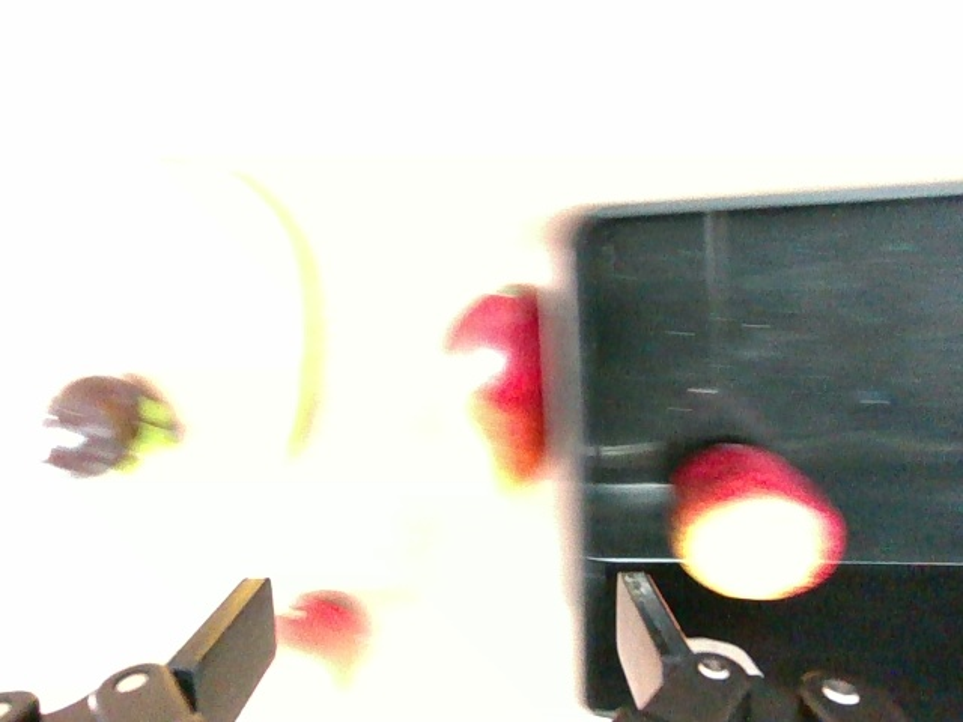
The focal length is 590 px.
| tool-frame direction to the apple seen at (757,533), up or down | down |
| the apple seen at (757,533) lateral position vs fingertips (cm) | right by 13.8 |
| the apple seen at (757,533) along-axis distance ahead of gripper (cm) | 10.7 |
